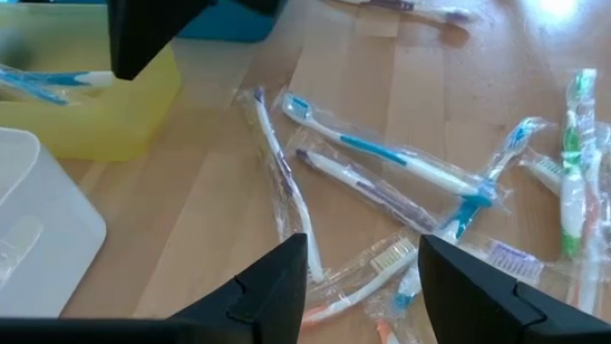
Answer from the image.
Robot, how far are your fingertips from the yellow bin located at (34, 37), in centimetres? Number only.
41.8

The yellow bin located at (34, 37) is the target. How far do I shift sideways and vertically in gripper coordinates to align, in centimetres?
left by 30.1 and up by 7.3

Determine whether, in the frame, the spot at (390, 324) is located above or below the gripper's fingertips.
below

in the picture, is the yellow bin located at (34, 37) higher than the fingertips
yes

